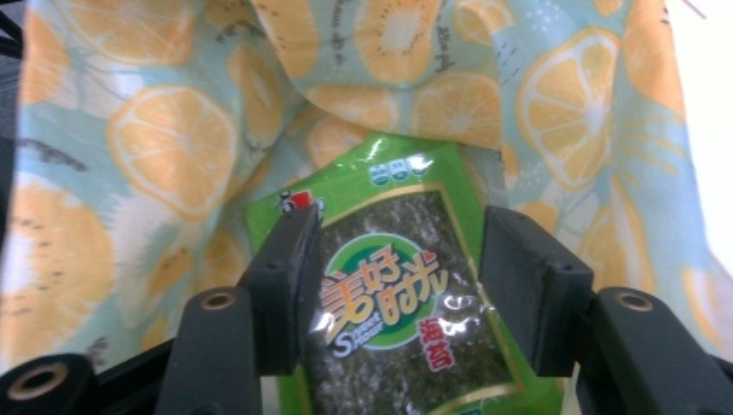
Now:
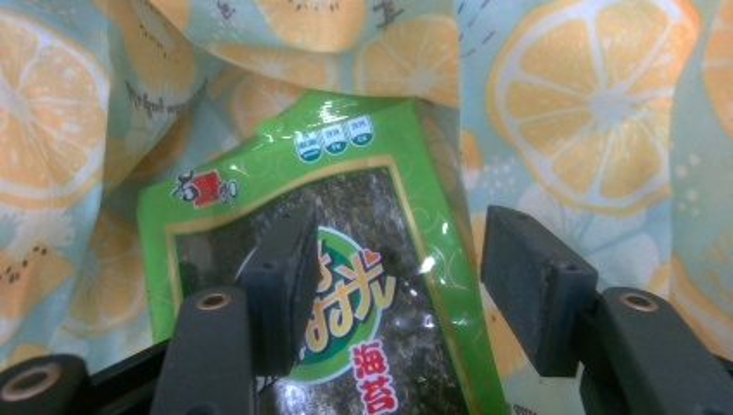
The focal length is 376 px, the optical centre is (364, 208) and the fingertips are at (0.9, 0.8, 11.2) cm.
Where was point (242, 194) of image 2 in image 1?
[328, 209]
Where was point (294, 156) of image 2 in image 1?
[369, 181]
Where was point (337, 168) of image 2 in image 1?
[401, 191]
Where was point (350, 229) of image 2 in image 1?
[412, 235]
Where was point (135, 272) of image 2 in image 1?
[232, 270]
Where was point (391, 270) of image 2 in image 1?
[444, 265]
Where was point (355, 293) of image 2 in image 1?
[418, 282]
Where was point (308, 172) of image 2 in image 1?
[379, 193]
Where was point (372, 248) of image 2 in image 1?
[430, 249]
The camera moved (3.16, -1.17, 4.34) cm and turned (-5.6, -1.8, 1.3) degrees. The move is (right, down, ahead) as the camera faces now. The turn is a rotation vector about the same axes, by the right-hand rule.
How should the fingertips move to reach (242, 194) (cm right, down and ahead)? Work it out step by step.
Same point in image 1: (328, 209)
Lens distortion: small
Corrected for the turn = (328, 209) rotated by (5.6, 1.8, -1.3) degrees = (339, 173)
Parallax in x = 339 - 242 = 97 px
Pixels from centre = 339 - 364 = -25 px
Depth = (focal length · move right - pixels from centre · move ahead) / parallax = (376 · 3.16 - (-25) · 4.34) / 97 = (1188.16 - (-108.5)) / 97 = 1296.66 / 97 = 13.4 cm
Right of the camera = (x - centre x) · depth / focal length = (242 - 364) · 13.4 / 376 = -4.3 cm
Down from the camera = (y - centre y) · depth / focal length = (194 - 208) · 13.4 / 376 = -0.5 cm
From the fingertips = (right, down, depth) - fingertips = (-4.3, -0.5, 13.4) - (0.9, 0.8, 11.2) = (-5.2, -1.3, 2.2) cm
Would closing now pinch that exact spot? no
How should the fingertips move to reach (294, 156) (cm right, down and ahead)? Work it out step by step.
Same point in image 1: (369, 181)
Lens distortion: small
Corrected for the turn = (369, 181) rotated by (5.6, 1.8, -1.3) degrees = (380, 143)
Parallax in x = 380 - 294 = 86 px
Pixels from centre = 380 - 364 = 16 px
Depth = (focal length · move right - pixels from centre · move ahead) / parallax = (376 · 3.16 - 16 · 4.34) / 86 = (1188.16 - 69.44) / 86 = 1118.72 / 86 = 13.0 cm
Right of the camera = (x - centre x) · depth / focal length = (294 - 364) · 13.0 / 376 = -2.4 cm
Down from the camera = (y - centre y) · depth / focal length = (156 - 208) · 13.0 / 376 = -1.8 cm
From the fingertips = (right, down, depth) - fingertips = (-2.4, -1.8, 13.0) - (0.9, 0.8, 11.2) = (-3.3, -2.6, 1.8) cm
Would closing now pinch that exact spot? no
